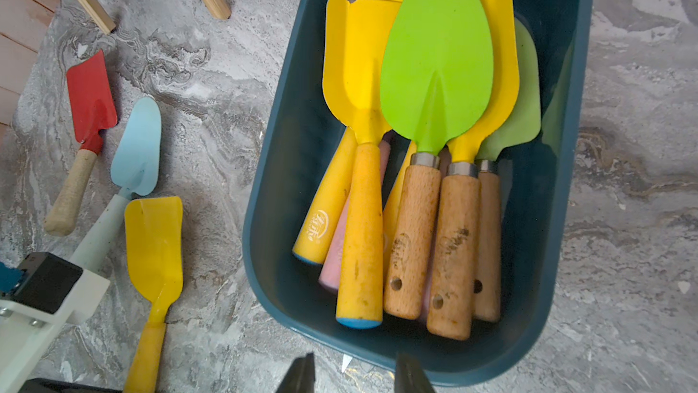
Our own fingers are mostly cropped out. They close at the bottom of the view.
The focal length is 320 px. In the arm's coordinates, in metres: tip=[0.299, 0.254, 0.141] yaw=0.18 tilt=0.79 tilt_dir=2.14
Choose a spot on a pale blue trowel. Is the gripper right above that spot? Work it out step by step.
Pale blue trowel: pixel (134, 165)
Spot straight below the gripper: (414, 332)
Error right in the image ≈ -0.283 m
Error up in the image ≈ 0.127 m
Image right, in the arm's axes = (cos(yaw), sin(yaw)) = (cos(0.18), sin(0.18)) = (0.984, 0.179)
Image up, in the arm's axes = (-sin(yaw), cos(yaw)) = (-0.179, 0.984)
Move = error right * image right + error up * image up = -0.283 * (0.984, 0.179) + 0.127 * (-0.179, 0.984) = (-0.301, 0.074) m
New position = tip + move = (0.299, 0.254) + (-0.301, 0.074) = (-0.002, 0.328) m
Length of the move = sqrt((-0.301)^2 + 0.074^2) = 0.310 m
Lined up (within 0.02 m)? 0.310 >= 0.02, so no
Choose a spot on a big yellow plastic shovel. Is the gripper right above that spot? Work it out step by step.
Big yellow plastic shovel: pixel (153, 215)
Spot straight below the gripper: (414, 332)
Error right in the image ≈ -0.231 m
Error up in the image ≈ 0.075 m
Image right, in the arm's axes = (cos(yaw), sin(yaw)) = (cos(0.18), sin(0.18)) = (0.984, 0.179)
Image up, in the arm's axes = (-sin(yaw), cos(yaw)) = (-0.179, 0.984)
Move = error right * image right + error up * image up = -0.231 * (0.984, 0.179) + 0.075 * (-0.179, 0.984) = (-0.241, 0.032) m
New position = tip + move = (0.299, 0.254) + (-0.241, 0.032) = (0.058, 0.286) m
Length of the move = sqrt((-0.241)^2 + 0.032^2) = 0.243 m
Lined up (within 0.02 m)? 0.243 >= 0.02, so no
